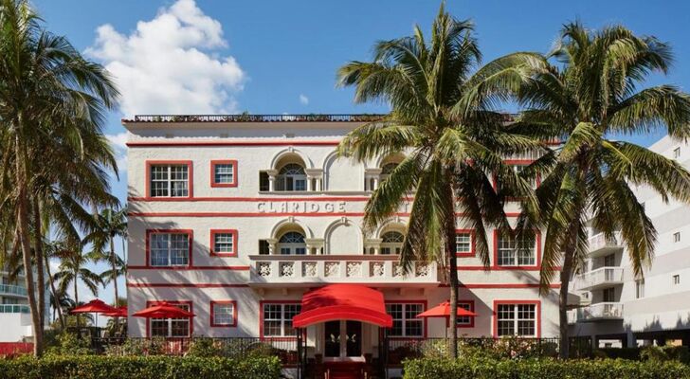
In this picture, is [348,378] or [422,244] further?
[348,378]

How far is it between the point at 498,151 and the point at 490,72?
8.57ft

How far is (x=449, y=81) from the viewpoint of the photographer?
22.0 metres

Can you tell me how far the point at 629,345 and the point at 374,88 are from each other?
1244 inches

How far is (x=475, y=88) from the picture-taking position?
20516 mm

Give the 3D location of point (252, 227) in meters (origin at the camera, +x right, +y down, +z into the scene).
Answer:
(-4.04, 1.68, 30.23)

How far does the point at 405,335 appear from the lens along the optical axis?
29.5 metres

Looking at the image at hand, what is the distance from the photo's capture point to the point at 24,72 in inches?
861

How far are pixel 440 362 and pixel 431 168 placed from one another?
5.84 meters

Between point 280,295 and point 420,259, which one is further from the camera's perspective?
point 280,295

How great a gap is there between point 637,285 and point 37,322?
3635 cm

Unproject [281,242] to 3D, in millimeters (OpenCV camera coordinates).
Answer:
(-2851, 2344, 30844)

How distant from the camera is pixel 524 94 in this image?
74.2 feet

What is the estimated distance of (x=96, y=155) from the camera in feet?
93.1

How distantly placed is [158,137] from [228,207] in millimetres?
4452

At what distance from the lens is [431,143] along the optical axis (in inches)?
870

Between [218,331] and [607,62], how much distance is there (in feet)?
61.6

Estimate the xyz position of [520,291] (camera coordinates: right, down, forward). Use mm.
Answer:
(7605, 4407, 29938)

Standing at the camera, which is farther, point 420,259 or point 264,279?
point 264,279

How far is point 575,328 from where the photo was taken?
5122 cm

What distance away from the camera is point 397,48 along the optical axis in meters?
22.2
